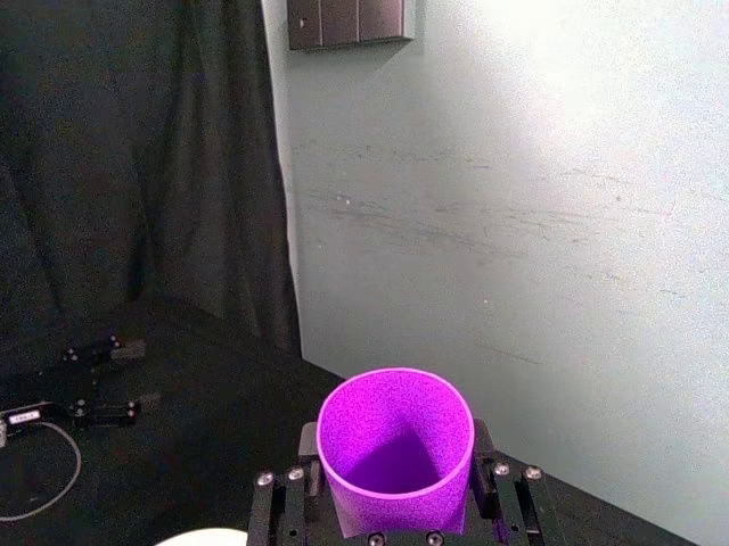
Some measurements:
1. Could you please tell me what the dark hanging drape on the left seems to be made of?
Fabric
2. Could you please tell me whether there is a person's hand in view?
No, there is no person's hand in view.
3. Depth-wise, which is further back, the dark curtain seen at (138, 171) or the cup seen at (395, 447)?
The dark curtain.
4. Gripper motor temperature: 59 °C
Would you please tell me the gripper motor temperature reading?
59 °C
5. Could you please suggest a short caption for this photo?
Gripper holding a purple cup
6. At what distance from the camera does pixel (262, 438) appear?
52.8cm.
